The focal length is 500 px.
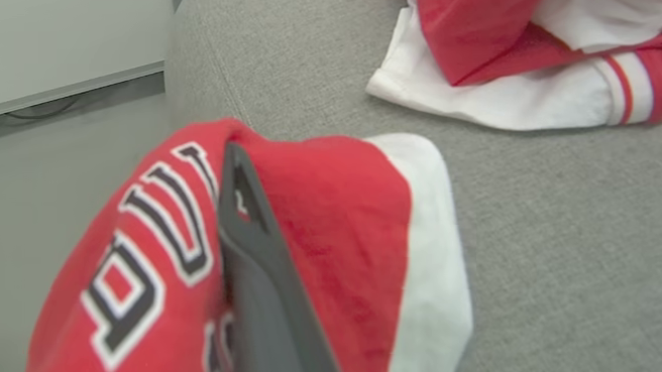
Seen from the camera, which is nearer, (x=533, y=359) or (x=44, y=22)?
(x=533, y=359)

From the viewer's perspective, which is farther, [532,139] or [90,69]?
[90,69]

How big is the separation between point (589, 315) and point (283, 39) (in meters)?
0.225

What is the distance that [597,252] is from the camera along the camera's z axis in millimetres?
225

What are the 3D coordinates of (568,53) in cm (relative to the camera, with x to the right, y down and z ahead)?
(11.3, -6.5, 26.3)

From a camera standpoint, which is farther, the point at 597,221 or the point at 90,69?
the point at 90,69

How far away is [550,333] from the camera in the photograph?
207 millimetres

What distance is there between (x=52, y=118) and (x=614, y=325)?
81.2 cm

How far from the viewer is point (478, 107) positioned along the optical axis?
10.38 inches

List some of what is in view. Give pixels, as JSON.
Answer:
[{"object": "lettered garment", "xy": [137, 338]}]

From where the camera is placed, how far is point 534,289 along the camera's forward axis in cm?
21.6

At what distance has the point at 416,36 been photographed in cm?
30.5

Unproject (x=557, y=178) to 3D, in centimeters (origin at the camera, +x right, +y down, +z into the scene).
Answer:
(9.8, -0.4, 24.6)

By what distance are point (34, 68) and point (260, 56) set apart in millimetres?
516

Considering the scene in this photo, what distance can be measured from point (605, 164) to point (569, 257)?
56 millimetres

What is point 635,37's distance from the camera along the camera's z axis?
0.250 m

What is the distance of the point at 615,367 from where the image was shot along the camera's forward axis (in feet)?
0.657

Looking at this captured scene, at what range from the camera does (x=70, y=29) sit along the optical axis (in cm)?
63.6
